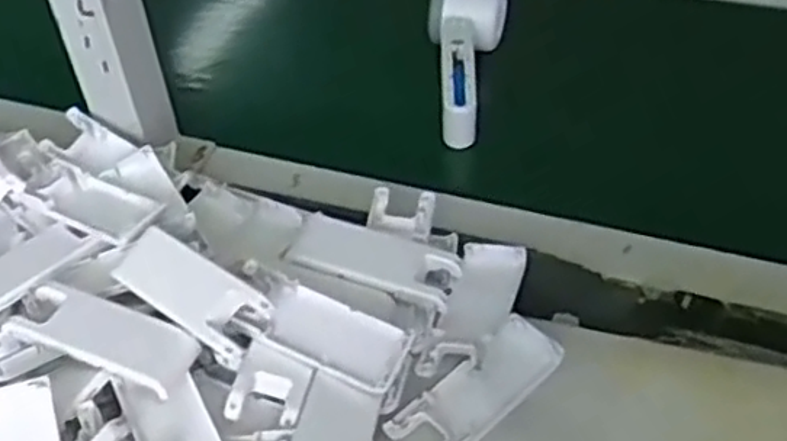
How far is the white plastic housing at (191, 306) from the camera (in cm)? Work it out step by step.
Edges: (123, 257), (243, 352)
True span ≈ 8.6 cm
Span in pixels = √((243 - 123)² + (352 - 257)²) = 153 px
Focal length ≈ 900 px
Depth = focal length × true span / span in pixels = 900 × 8.6 / 153 = 50.6 cm
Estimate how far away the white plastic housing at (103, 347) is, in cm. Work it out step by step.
Edges: (31, 296), (193, 362)
True span ≈ 9.6 cm
Span in pixels = √((193 - 31)² + (362 - 296)²) = 175 px
Depth = focal length × true span / span in pixels = 900 × 9.6 / 175 = 49.4 cm
